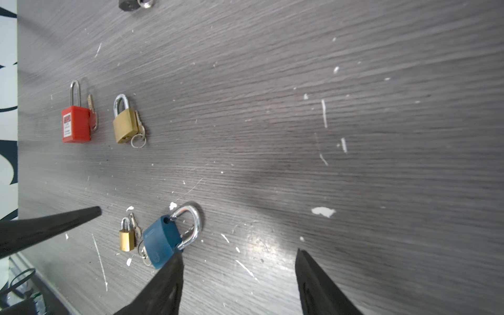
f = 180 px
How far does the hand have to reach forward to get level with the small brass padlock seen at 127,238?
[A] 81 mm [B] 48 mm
[A] 81 mm
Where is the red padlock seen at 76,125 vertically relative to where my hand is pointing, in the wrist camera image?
up 16 mm
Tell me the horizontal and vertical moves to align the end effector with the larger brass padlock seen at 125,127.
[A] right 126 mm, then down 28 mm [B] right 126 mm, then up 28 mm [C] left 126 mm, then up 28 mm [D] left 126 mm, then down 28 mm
[C] left 126 mm, then up 28 mm
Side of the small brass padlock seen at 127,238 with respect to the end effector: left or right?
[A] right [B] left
[B] left
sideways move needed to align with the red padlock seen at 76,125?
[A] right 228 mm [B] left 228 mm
[B] left 228 mm
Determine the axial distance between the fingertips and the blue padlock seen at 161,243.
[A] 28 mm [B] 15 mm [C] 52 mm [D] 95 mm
[C] 52 mm
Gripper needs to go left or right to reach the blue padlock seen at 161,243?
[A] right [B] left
[B] left
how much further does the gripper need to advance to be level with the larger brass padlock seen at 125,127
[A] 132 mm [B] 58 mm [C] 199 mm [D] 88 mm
[A] 132 mm
